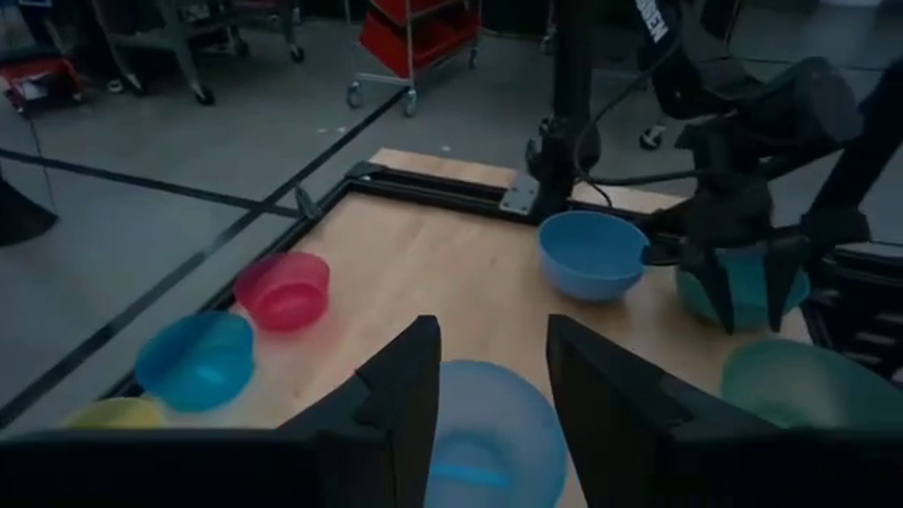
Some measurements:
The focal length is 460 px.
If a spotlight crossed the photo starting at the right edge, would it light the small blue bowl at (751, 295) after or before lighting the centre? before
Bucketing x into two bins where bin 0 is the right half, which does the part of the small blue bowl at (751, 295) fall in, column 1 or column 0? column 0
